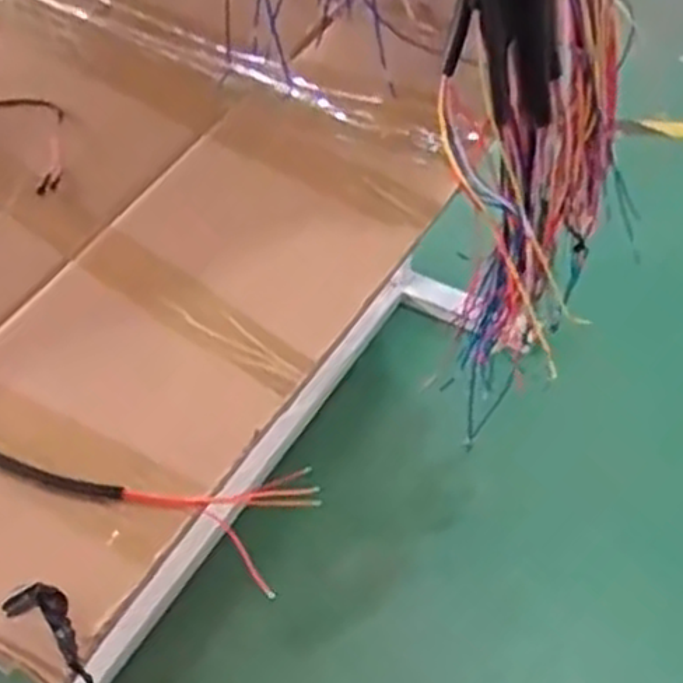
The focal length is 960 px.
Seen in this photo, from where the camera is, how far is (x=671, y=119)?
1684 millimetres

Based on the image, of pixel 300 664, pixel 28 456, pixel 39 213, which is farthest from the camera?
pixel 300 664

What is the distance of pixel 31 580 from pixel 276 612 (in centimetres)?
64.4

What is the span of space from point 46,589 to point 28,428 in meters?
0.125

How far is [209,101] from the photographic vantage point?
784mm

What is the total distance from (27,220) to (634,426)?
2.631ft

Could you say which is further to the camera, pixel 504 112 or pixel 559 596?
pixel 559 596

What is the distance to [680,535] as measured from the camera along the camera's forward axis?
1.163 m

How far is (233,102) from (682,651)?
817mm

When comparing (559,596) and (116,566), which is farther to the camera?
(559,596)

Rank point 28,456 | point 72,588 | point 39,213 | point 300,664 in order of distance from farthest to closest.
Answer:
point 300,664 > point 39,213 > point 28,456 > point 72,588

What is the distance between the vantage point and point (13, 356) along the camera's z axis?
2.079ft

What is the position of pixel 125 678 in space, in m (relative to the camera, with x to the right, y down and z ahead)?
(-0.251, 0.389, 1.069)

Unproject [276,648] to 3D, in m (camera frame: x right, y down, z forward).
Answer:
(-0.077, 0.364, 1.104)

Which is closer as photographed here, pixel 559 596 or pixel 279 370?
pixel 279 370

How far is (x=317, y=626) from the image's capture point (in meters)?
1.129

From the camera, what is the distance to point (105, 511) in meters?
0.543

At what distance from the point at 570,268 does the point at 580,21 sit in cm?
25.7

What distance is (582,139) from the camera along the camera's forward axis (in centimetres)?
90.8

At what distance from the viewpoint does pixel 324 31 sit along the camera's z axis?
33.92 inches

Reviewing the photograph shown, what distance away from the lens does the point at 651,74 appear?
69.55 inches

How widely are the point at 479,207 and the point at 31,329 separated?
34.1cm

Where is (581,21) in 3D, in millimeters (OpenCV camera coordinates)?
(198, -263, 833)
